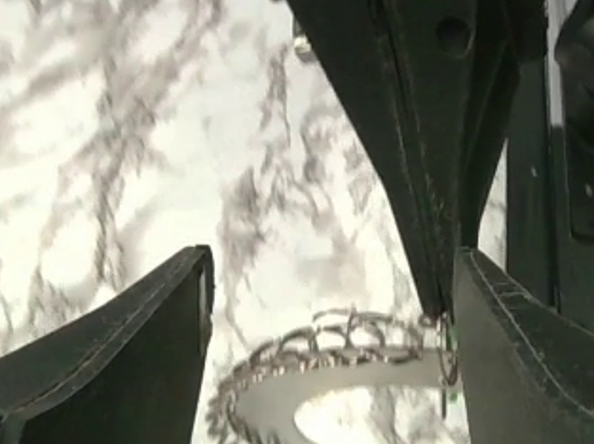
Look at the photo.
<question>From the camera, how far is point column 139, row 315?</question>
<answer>About 108 mm.</answer>
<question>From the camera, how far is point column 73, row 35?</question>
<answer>About 736 mm.</answer>
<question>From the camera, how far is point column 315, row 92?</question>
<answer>About 655 mm.</answer>
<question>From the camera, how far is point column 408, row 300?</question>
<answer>About 538 mm.</answer>
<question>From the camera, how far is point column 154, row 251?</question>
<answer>About 589 mm.</answer>
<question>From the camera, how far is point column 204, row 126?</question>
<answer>About 650 mm.</answer>
